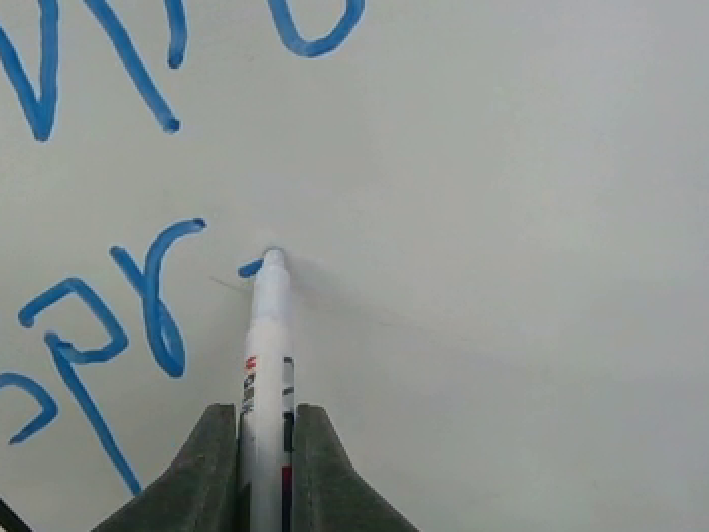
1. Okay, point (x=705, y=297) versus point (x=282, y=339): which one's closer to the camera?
Point (x=282, y=339).
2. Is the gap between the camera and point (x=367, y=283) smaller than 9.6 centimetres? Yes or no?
No.
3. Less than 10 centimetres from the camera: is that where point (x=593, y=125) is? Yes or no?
No.
